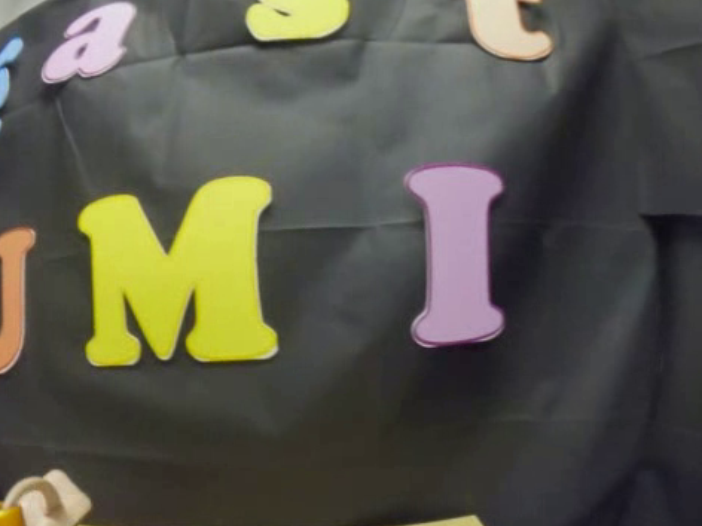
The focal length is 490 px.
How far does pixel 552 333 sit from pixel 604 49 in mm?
753

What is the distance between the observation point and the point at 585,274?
83.4 cm

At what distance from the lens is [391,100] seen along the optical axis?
79.9 centimetres

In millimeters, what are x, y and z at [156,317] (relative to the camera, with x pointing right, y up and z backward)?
(-308, -83, -733)

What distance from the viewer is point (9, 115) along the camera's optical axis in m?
0.755

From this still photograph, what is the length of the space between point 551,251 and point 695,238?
0.319m

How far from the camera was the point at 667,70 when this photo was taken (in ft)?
2.676

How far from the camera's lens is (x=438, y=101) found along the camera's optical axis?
0.807 meters

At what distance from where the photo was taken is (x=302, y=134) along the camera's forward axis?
0.779 meters

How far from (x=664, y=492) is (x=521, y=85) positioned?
3.139ft

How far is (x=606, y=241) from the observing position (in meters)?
0.849

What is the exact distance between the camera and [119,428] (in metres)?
0.716

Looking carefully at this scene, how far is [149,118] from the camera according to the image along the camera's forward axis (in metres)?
0.780

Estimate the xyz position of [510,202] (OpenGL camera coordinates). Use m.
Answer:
(0.267, 0.127, -0.802)

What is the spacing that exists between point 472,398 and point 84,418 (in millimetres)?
674

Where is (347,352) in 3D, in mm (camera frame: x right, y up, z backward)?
(-5, -155, -741)

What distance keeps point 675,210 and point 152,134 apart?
3.184 feet

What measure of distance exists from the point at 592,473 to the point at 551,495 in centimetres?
10.5
